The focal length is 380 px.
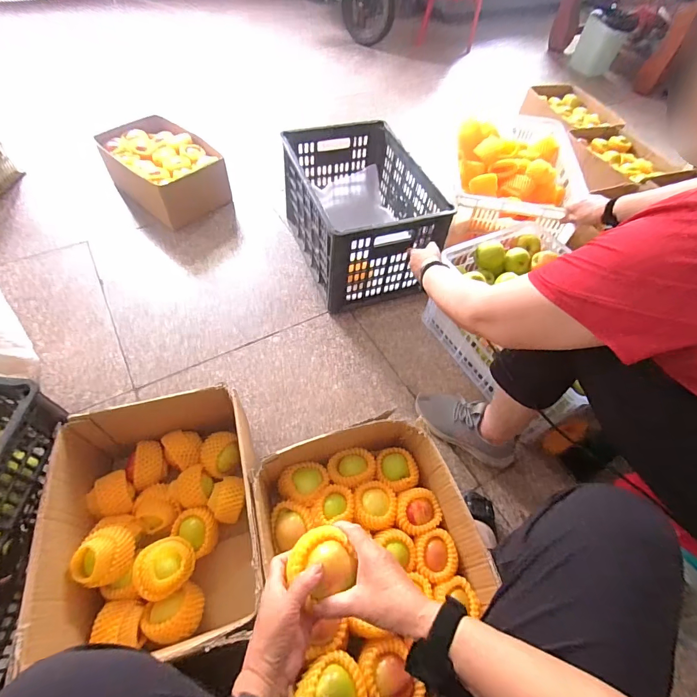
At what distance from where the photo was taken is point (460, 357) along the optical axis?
1.039 meters

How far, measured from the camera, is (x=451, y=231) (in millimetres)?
1103

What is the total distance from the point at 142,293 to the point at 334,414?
680 millimetres

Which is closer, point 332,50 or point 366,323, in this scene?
point 366,323

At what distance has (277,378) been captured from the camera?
98.2 cm

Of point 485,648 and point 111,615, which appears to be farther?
point 111,615

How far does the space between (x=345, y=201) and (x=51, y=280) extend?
3.127 ft

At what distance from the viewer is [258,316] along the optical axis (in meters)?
1.089

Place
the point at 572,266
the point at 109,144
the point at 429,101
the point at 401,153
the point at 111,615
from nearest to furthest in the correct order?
1. the point at 572,266
2. the point at 111,615
3. the point at 401,153
4. the point at 109,144
5. the point at 429,101

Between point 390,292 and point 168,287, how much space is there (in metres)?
0.667

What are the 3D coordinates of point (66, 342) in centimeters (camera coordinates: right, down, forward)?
(-75.7, -1.6, 101.3)

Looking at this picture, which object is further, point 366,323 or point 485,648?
point 366,323

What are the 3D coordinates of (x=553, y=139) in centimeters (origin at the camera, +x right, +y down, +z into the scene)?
(67.4, -68.9, 124.4)

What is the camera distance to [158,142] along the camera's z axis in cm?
132.3

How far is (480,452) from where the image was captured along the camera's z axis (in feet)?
2.858

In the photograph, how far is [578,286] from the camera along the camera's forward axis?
19.22 inches

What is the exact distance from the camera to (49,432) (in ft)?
2.180

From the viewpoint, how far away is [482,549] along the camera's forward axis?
0.606 m

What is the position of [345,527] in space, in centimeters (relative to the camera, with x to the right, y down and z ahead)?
(-0.3, 21.7, 46.0)

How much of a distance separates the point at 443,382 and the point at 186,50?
2.483 m

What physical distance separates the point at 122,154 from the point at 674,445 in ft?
5.331

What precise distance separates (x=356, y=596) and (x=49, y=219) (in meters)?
1.551

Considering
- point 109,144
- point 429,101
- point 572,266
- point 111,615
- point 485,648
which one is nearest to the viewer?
point 485,648
